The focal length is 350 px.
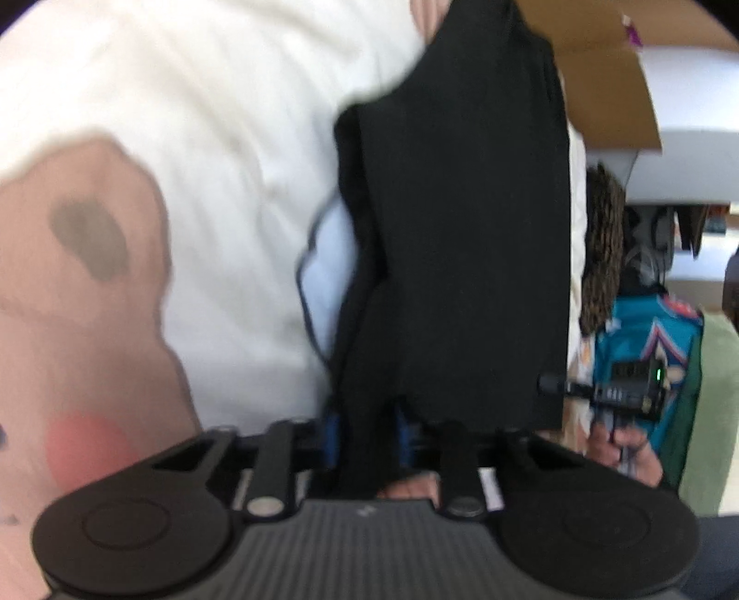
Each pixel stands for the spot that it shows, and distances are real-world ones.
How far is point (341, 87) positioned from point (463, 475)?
20.1cm

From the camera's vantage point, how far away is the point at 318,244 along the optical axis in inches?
6.68

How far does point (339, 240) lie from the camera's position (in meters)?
0.176

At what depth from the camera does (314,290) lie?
170 mm

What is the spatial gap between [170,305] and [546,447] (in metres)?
0.145

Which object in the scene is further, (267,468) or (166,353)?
(166,353)

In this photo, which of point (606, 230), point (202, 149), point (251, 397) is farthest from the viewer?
point (606, 230)

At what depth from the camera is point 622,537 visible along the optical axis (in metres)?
0.043

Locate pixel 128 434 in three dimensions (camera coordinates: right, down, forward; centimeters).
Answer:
(-9.8, 4.3, 11.1)

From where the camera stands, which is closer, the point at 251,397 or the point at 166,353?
the point at 166,353

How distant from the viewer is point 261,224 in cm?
14.6

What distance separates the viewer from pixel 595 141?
1.619 ft

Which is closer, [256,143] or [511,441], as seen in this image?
[511,441]

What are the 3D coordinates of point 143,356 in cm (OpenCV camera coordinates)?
(-9.1, 1.1, 11.7)

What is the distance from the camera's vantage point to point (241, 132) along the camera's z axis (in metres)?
0.133

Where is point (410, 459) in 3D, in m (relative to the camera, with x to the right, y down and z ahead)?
(0.013, 0.041, 0.103)

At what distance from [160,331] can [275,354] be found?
0.185 ft

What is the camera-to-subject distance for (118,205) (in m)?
0.102

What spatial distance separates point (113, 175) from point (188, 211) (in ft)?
0.126

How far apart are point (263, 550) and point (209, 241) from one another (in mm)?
124

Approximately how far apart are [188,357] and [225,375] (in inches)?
0.76

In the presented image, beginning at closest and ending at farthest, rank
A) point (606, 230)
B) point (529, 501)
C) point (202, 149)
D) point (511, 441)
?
point (529, 501), point (511, 441), point (202, 149), point (606, 230)

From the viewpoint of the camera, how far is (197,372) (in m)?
0.134
